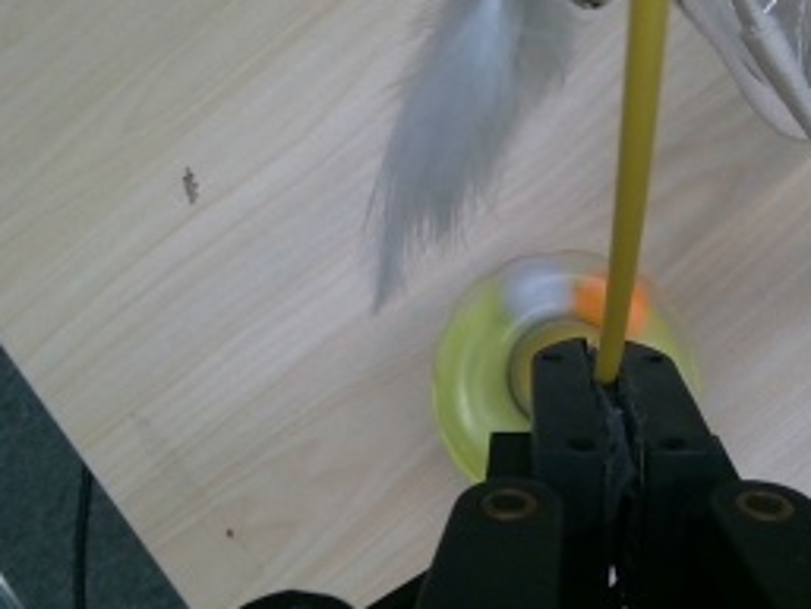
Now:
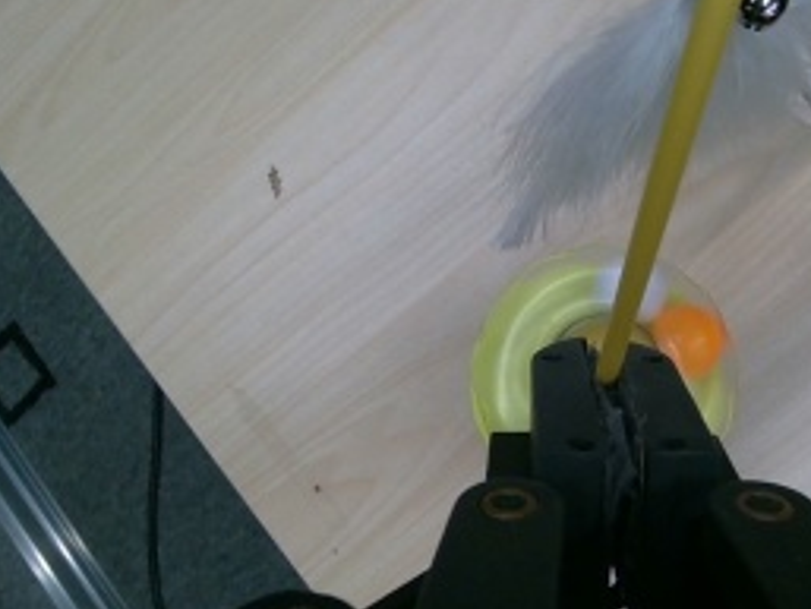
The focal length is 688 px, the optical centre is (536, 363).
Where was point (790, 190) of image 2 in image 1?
[760, 209]
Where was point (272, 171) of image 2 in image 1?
[188, 174]
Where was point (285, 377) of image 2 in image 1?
[196, 405]
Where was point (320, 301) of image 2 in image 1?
[238, 320]
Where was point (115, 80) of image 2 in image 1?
[10, 67]
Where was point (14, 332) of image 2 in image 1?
out of view
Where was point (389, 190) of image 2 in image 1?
[319, 199]
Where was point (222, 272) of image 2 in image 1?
[127, 286]
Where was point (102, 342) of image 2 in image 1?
hidden
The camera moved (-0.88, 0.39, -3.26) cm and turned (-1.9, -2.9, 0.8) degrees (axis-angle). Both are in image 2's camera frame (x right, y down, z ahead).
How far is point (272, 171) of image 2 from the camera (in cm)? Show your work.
Match in image 1: (188, 174)
Lens distortion: small
Without the rotation = (188, 174) rotated by (1.9, 2.9, -0.8) degrees = (225, 159)
Shift in x = 225 − 272 = -47 px
Pixels from centre = 225 − 536 = -311 px
Depth = (focal length × move right − pixels from centre × move ahead) / shift = (688 × (-0.88) − (-311) × (-3.26)) / (-47) = (-605.44 − 1013.86) / (-47) = -1619.3 / (-47) = 34.5 cm
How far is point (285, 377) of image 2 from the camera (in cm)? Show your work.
Match in image 1: (196, 405)
Lens distortion: small
Without the rotation = (196, 405) rotated by (1.9, 2.9, -0.8) degrees = (239, 386)
Shift in x = 239 − 285 = -46 px
Pixels from centre = 239 − 536 = -297 px
Depth = (focal length × move right − pixels from centre × move ahead) / shift = (688 × (-0.88) − (-297) × (-3.26)) / (-46) = (-605.44 − 968.22) / (-46) = -1573.66 / (-46) = 34.2 cm
